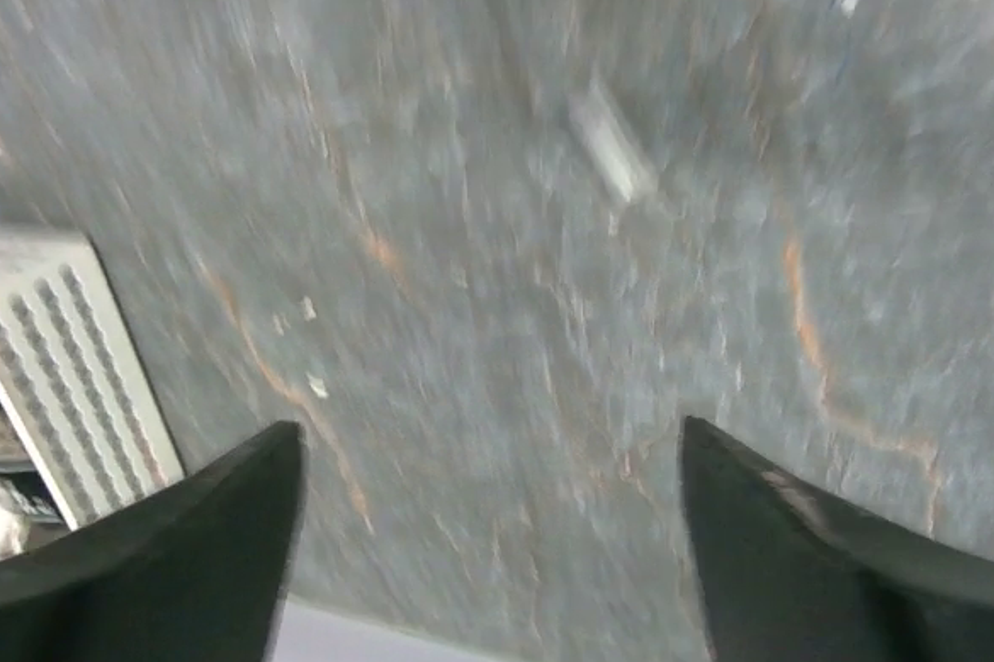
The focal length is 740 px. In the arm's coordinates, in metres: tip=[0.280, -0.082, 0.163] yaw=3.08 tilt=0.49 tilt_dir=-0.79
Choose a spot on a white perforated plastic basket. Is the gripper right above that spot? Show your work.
White perforated plastic basket: pixel (14, 279)
Going straight down, the gripper lands at: (644, 183)
Gap right in the picture: about -0.275 m
Gap up in the picture: about -0.062 m
Picture right, in the arm's axes = (cos(yaw), sin(yaw)) = (cos(3.08), sin(3.08)) = (-0.998, 0.062)
Picture up, in the arm's axes = (-sin(yaw), cos(yaw)) = (-0.062, -0.998)
Move = gap right * picture right + gap up * picture up = -0.275 * (-0.998, 0.062) + (-0.062) * (-0.062, -0.998) = (0.278, 0.045) m
Goal = tip + move = (0.280, -0.082) + (0.278, 0.045) = (0.558, -0.037) m
Length of the move = sqrt(0.278^2 + 0.045^2) = 0.282 m
Lined up (within 0.02 m)? 0.282 >= 0.02, so no
